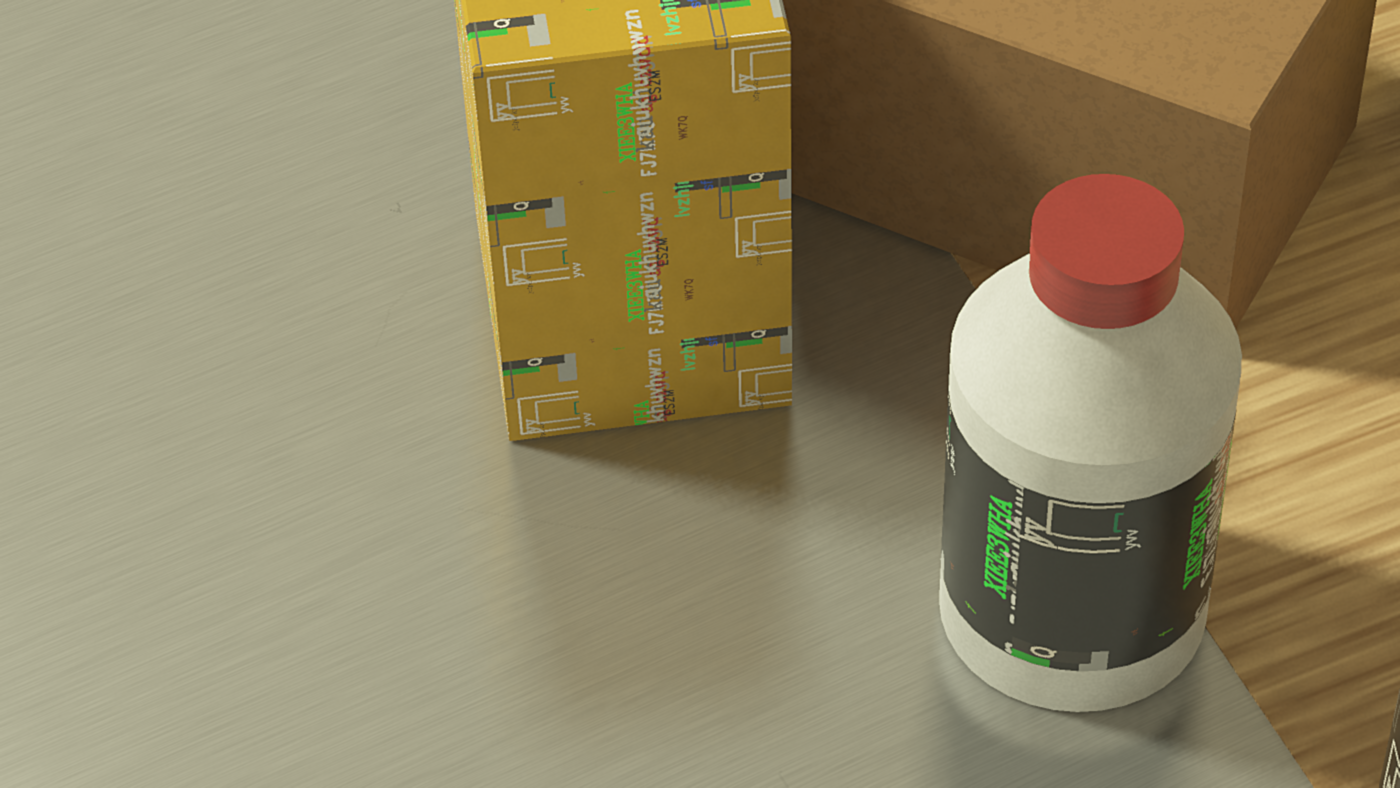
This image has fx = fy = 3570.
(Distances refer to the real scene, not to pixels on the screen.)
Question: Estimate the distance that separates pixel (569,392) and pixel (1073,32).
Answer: It comes to 141 mm.

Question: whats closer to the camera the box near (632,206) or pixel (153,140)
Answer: Going with the box near (632,206).

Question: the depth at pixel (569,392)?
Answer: 821 mm or so.

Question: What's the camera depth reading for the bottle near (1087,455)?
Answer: About 713 mm.

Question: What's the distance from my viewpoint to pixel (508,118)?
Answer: Looks like 752 mm.

